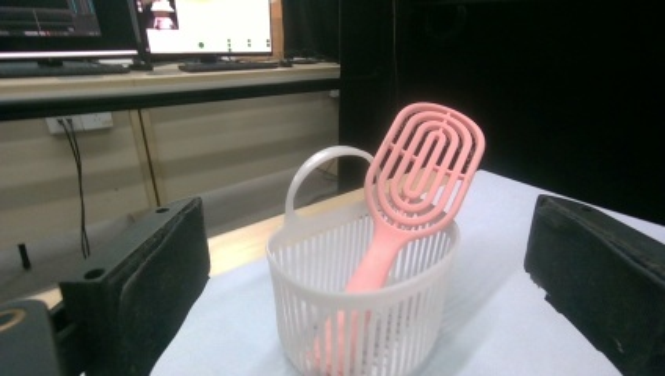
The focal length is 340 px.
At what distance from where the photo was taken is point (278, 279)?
0.667 ft

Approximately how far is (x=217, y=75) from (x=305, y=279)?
1.22m

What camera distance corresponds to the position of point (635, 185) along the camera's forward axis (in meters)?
0.70

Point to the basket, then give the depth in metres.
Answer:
(361, 312), 0.183 metres

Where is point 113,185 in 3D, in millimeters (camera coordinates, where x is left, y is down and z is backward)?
(777, -6, -1204)

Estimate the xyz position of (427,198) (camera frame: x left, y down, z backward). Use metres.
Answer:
(-0.071, 0.008, -0.251)

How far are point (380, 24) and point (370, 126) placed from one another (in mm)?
370

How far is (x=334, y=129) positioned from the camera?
5.886 ft

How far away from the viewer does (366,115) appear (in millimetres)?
1331

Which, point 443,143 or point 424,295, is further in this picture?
point 443,143

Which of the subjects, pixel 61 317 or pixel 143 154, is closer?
pixel 61 317

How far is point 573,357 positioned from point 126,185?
1.36m

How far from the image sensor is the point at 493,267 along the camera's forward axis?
13.83 inches

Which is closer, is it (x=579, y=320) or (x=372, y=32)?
(x=579, y=320)

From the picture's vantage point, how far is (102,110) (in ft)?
2.64

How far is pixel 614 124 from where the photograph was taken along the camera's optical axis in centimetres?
71.6

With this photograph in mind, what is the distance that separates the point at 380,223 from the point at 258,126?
4.353 ft

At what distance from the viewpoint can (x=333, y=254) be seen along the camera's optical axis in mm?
274
